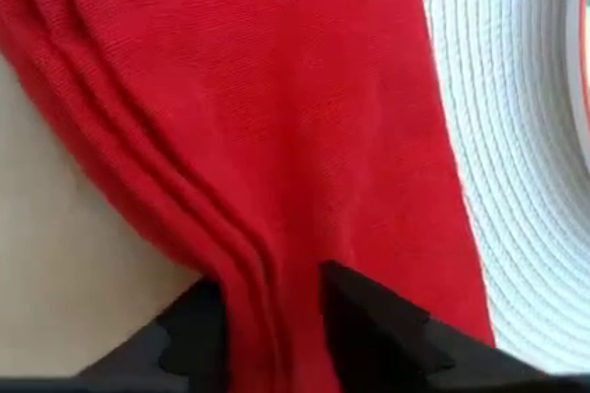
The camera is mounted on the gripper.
* **depth at the napkin seen at (x=274, y=281):** 10.9 cm.
* **the napkin seen at (x=274, y=281) lateral offset from jaws:** Left by 0.1 cm.
